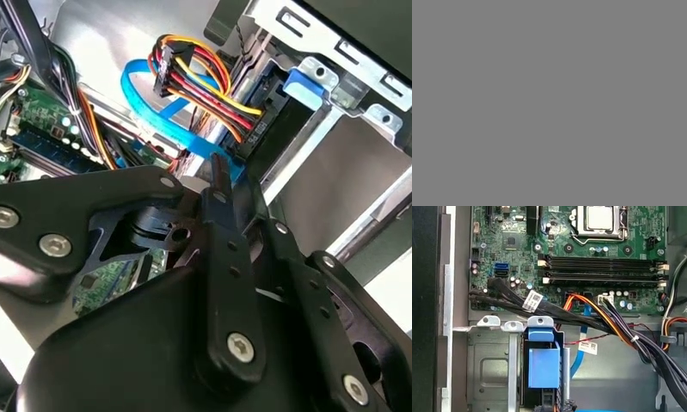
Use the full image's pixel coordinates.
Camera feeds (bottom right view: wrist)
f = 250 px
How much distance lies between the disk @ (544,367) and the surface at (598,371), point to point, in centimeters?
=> 18.2 cm
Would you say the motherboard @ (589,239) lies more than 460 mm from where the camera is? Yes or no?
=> no
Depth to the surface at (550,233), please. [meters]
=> 0.318 m
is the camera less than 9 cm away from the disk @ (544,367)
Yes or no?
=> no
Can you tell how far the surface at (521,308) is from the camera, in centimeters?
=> 24.9 cm
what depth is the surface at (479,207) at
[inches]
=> 12.2 in
